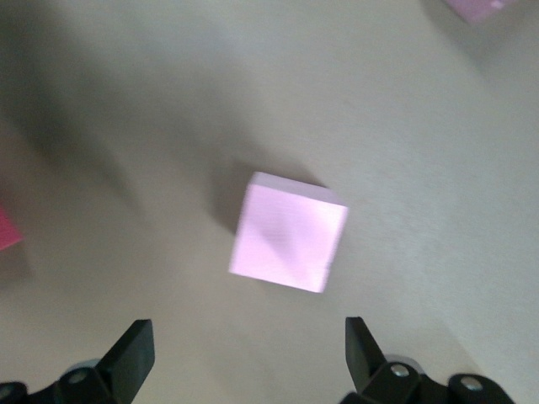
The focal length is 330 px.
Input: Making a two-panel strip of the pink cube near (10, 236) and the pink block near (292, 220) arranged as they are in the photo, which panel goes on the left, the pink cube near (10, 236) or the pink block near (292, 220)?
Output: the pink cube
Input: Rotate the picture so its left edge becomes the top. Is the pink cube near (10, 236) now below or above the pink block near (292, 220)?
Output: above
